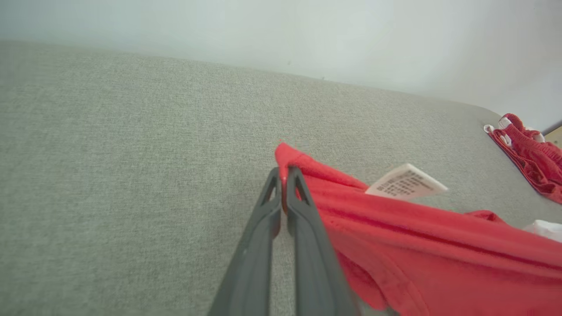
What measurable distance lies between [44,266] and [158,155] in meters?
0.082

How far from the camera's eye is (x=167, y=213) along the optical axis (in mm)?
131

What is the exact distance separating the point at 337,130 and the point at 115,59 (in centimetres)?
23.5

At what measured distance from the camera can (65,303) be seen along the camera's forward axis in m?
0.095

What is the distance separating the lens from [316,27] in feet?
1.246

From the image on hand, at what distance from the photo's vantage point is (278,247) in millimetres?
139

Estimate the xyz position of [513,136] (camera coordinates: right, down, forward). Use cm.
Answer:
(38.7, -2.6, 33.3)

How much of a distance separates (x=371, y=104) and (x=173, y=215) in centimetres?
27.2

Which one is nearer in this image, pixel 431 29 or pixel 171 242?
pixel 171 242

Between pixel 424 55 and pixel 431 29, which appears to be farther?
pixel 424 55

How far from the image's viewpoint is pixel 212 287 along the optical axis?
0.116 metres

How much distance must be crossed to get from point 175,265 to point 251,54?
0.375 metres

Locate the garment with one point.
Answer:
(417, 245)

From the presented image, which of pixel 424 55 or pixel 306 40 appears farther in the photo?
pixel 424 55

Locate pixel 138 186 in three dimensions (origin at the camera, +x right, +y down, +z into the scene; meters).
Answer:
(-0.089, 0.022, 0.136)

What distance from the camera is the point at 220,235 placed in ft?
0.434

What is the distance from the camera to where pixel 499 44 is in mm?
481

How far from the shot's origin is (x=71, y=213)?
117 millimetres
